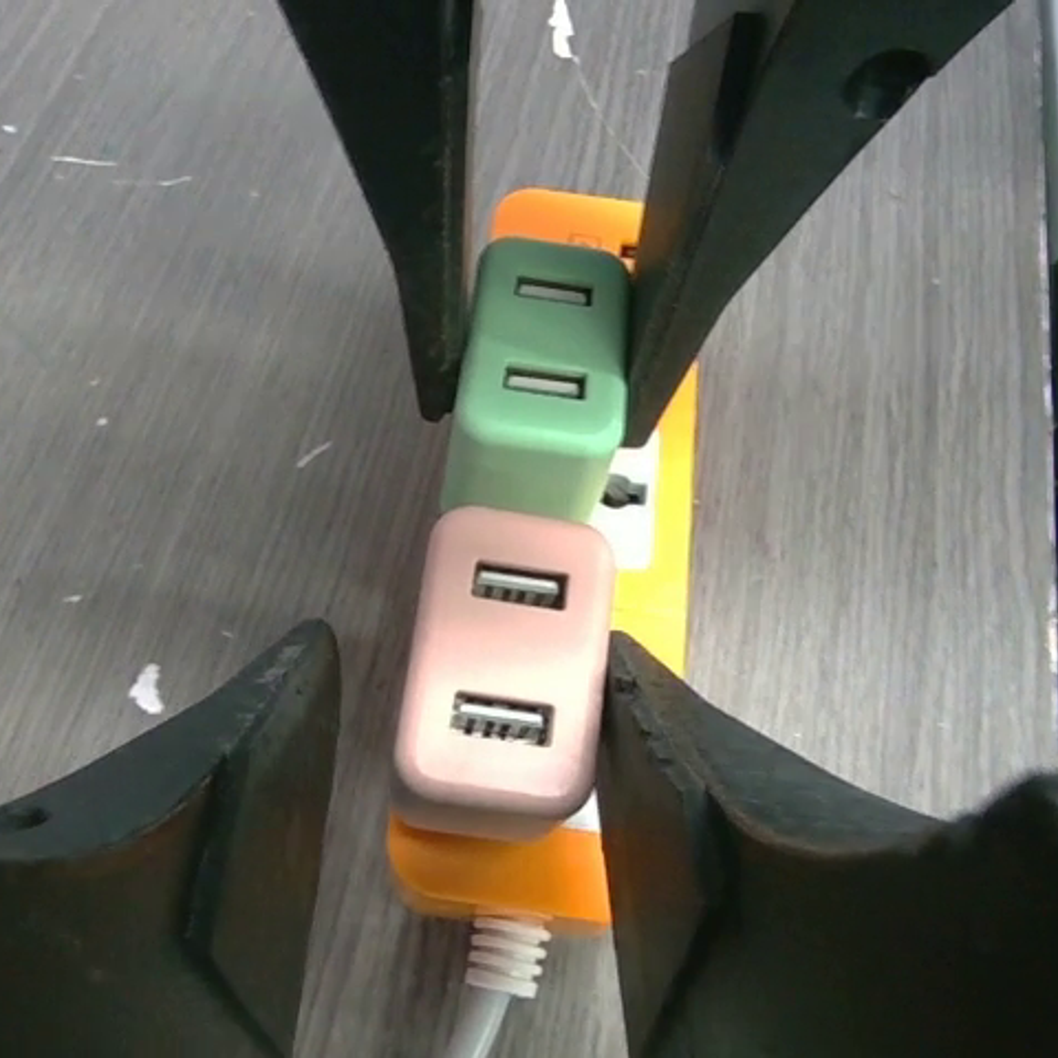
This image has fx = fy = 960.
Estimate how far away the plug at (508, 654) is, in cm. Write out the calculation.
True span ≈ 4.2 cm
Edges: (484, 836), (528, 517)
Apparent span = √((528 - 484)² + (836 - 517)²) = 322 px
Distance = focal length × true span / apparent span = 960 × 4.2 / 322 = 12.5 cm
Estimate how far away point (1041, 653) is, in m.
0.213
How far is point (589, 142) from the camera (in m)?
0.275
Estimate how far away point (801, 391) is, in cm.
24.1
